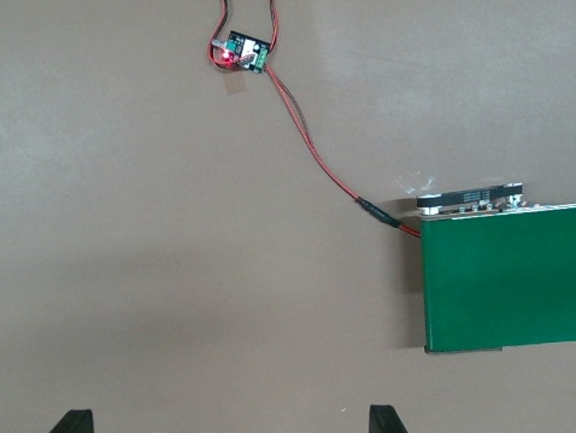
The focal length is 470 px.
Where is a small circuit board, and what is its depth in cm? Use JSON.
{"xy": [248, 52], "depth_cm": 52.9}
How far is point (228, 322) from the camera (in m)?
0.601
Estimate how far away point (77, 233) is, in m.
0.592
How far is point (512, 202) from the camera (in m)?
0.514
